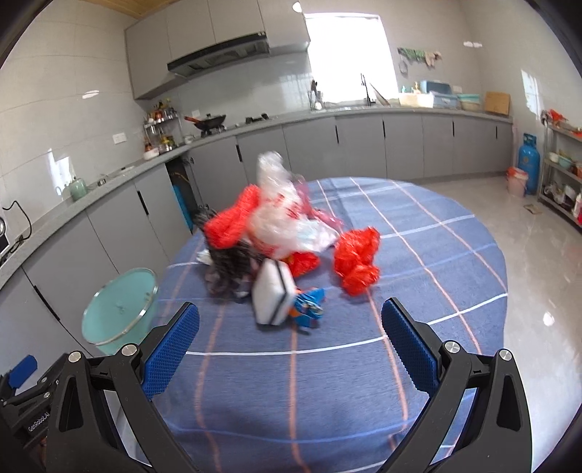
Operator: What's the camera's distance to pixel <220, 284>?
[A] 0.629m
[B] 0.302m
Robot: [B] 0.302m
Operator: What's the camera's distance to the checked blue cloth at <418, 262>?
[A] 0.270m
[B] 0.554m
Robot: [A] 0.270m
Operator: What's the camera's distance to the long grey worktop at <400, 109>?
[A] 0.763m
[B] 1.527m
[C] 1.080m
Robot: [B] 1.527m
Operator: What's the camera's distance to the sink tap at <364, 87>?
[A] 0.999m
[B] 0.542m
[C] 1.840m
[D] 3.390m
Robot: [C] 1.840m
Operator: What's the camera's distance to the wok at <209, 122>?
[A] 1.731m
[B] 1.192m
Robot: [A] 1.731m
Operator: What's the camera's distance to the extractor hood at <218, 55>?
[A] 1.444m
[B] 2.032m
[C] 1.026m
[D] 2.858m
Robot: [A] 1.444m
